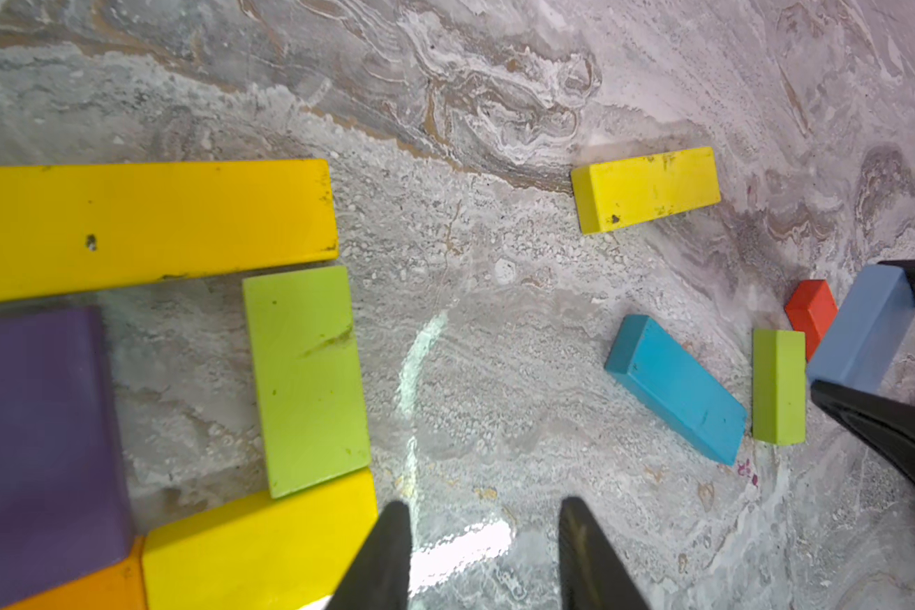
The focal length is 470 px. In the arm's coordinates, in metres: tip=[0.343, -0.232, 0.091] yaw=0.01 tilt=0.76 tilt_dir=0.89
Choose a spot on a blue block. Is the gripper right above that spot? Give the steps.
Blue block: at (652, 364)
Spot straight below the gripper: (367, 430)
Offset right in the picture ≈ 0.127 m
Offset up in the picture ≈ 0.014 m
Picture right, in the arm's axes = (cos(yaw), sin(yaw)) = (cos(0.01), sin(0.01)) = (1.000, 0.010)
Picture up, in the arm's axes = (-sin(yaw), cos(yaw)) = (-0.010, 1.000)
Move = offset right × picture right + offset up × picture up = 0.127 × (1.000, 0.010) + 0.014 × (-0.010, 1.000) = (0.127, 0.015) m
Target = tip + move = (0.343, -0.232) + (0.127, 0.015) = (0.470, -0.217) m
Distance to move = √(0.127² + 0.015²) = 0.128 m
Lined up (within 0.02 m)? 0.128 ≥ 0.02, so no
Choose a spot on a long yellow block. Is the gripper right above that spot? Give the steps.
Long yellow block: at (242, 562)
Spot straight below the gripper: (367, 430)
Offset right in the picture ≈ -0.039 m
Offset up in the picture ≈ -0.026 m
Picture right, in the arm's axes = (cos(yaw), sin(yaw)) = (cos(0.01), sin(0.01)) = (1.000, 0.010)
Picture up, in the arm's axes = (-sin(yaw), cos(yaw)) = (-0.010, 1.000)
Move = offset right × picture right + offset up × picture up = -0.039 × (1.000, 0.010) + (-0.026) × (-0.010, 1.000) = (-0.039, -0.026) m
Target = tip + move = (0.343, -0.232) + (-0.039, -0.026) = (0.304, -0.258) m
Distance to move = √((-0.039)² + (-0.026)²) = 0.047 m
Lined up (within 0.02 m)? 0.047 ≥ 0.02, so no
